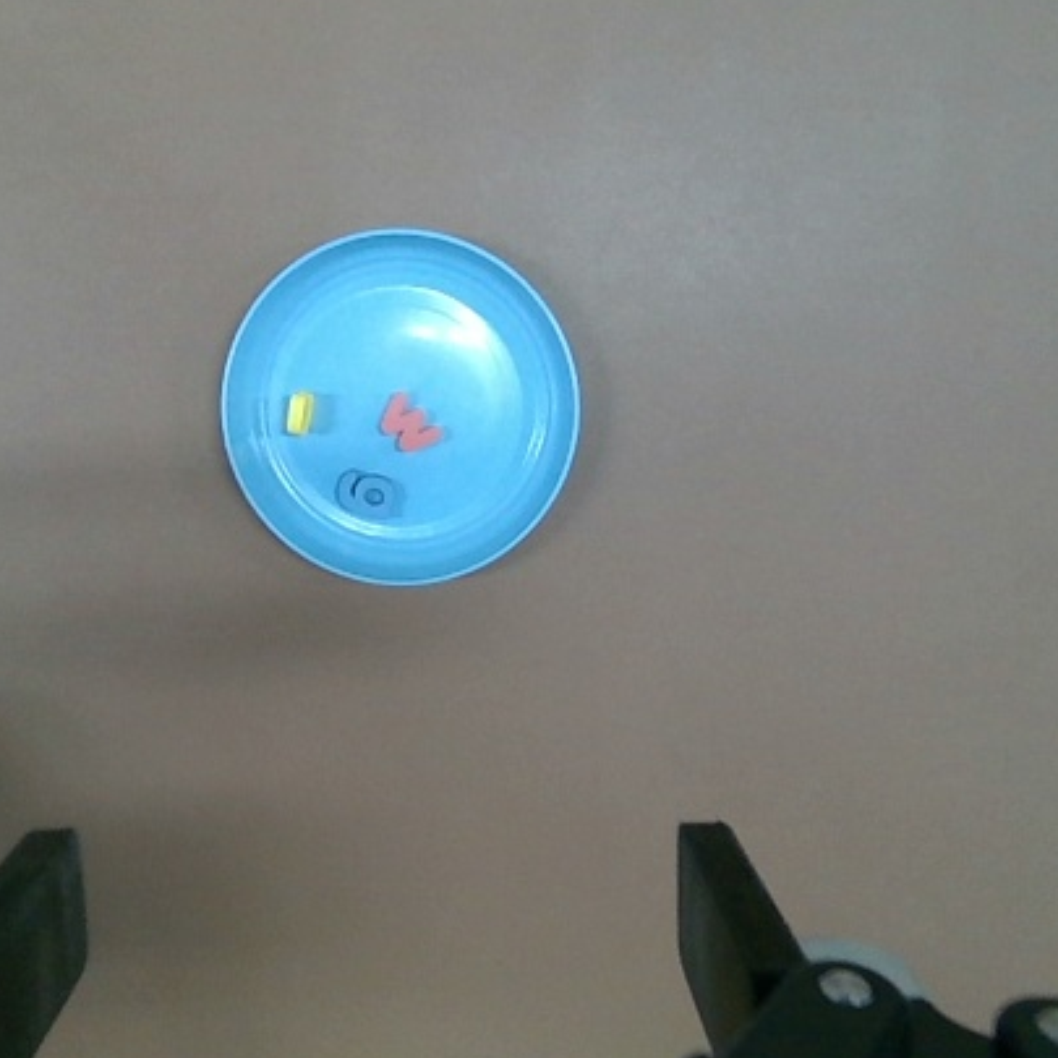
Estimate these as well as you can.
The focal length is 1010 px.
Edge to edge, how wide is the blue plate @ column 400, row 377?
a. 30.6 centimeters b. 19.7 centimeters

b

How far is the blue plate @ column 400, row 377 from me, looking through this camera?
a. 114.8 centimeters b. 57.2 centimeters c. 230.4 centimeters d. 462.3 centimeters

b

